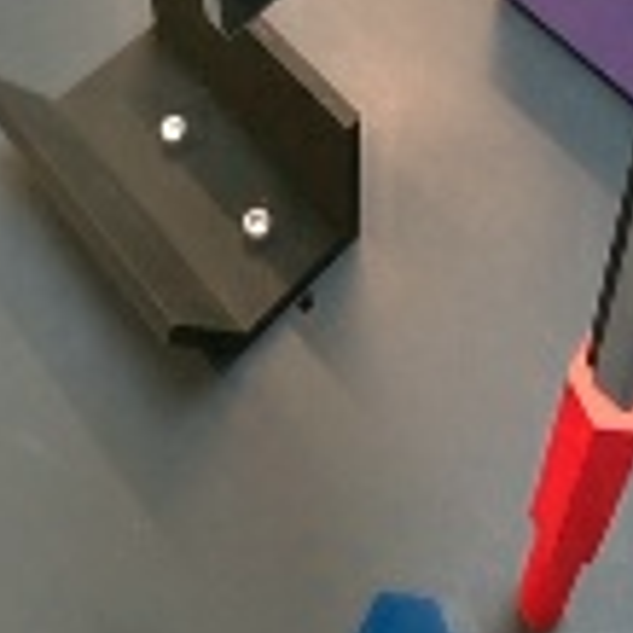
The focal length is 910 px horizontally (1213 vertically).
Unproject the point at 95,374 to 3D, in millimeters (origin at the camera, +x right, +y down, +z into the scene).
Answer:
(-78, 16, 328)

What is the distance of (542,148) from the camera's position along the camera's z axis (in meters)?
0.37

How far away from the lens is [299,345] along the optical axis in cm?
33.0

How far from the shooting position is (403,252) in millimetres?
347

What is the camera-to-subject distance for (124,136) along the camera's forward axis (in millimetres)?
369

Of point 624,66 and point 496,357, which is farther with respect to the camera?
point 624,66

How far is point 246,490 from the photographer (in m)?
0.31

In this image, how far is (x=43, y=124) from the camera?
0.35m

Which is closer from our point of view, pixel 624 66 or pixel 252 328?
pixel 252 328

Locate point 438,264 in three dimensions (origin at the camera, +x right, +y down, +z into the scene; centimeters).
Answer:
(4.7, -1.5, 34.4)

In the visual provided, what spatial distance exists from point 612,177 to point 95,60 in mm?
221

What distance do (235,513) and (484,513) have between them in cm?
8.3

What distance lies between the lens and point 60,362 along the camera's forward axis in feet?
1.09

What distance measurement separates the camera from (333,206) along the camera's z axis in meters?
0.34

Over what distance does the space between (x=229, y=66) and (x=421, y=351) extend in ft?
0.37

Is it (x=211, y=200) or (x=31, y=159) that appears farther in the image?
(x=211, y=200)

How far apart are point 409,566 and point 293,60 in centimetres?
13.8

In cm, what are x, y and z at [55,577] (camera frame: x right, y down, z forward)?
(-8.3, 6.3, 29.5)

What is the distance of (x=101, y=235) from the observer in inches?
12.10

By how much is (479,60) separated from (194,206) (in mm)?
133

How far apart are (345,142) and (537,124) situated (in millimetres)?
102
